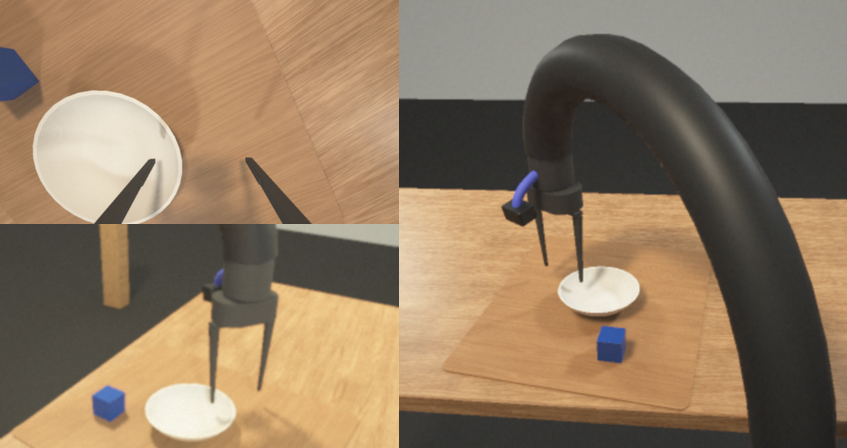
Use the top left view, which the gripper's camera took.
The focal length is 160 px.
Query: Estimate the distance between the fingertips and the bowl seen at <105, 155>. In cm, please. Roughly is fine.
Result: ~9 centimeters
